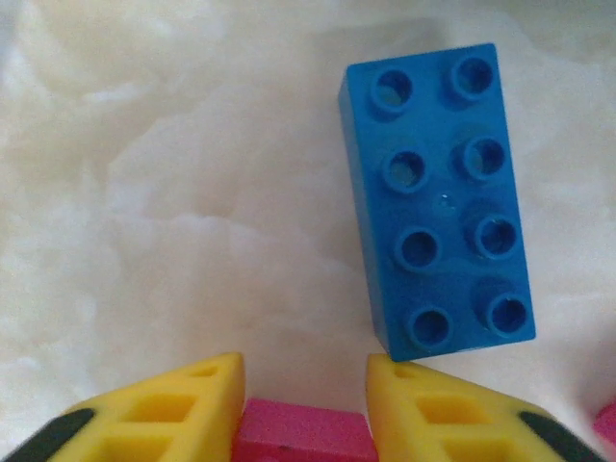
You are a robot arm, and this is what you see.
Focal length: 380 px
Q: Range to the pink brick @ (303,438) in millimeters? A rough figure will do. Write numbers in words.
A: Eighty-four millimetres.
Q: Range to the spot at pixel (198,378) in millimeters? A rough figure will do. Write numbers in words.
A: Seventy-six millimetres.
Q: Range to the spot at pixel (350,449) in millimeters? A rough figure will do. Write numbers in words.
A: Eighty-two millimetres.
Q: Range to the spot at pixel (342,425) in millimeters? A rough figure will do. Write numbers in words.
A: Ninety-one millimetres.
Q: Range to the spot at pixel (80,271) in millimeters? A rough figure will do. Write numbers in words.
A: Ninety-eight millimetres.
